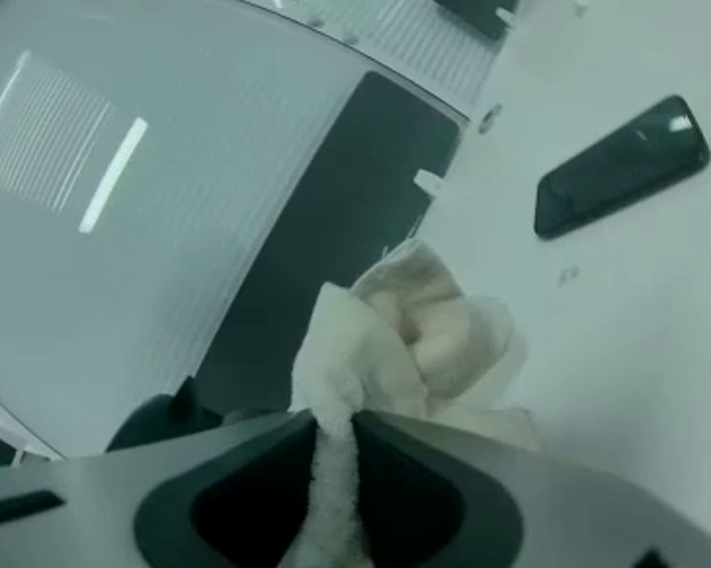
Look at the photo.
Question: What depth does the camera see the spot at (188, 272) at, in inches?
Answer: 21.3 in

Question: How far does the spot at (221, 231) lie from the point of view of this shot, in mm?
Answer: 547 mm

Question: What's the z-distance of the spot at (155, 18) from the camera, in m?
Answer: 0.457 m

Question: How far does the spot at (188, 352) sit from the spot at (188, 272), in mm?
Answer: 169 mm

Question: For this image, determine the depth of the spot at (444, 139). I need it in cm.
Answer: 57.6 cm

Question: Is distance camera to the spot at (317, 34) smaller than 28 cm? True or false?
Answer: false

